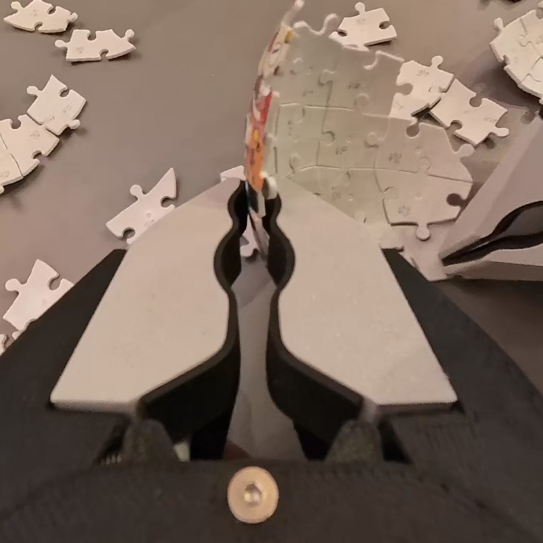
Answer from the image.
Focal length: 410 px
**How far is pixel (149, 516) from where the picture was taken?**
I'd say 5 cm.

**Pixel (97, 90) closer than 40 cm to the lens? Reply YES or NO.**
YES.

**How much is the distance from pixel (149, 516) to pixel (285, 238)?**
Just about 6 cm.

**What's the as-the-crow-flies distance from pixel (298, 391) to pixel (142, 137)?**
Roughly 17 cm in a straight line.

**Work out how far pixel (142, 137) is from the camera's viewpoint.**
20 cm from the camera.

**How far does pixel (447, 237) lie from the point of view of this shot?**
Somewhere near 17 cm.

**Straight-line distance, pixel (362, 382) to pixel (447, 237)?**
12 cm or so.

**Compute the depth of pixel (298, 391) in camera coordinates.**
7 cm.

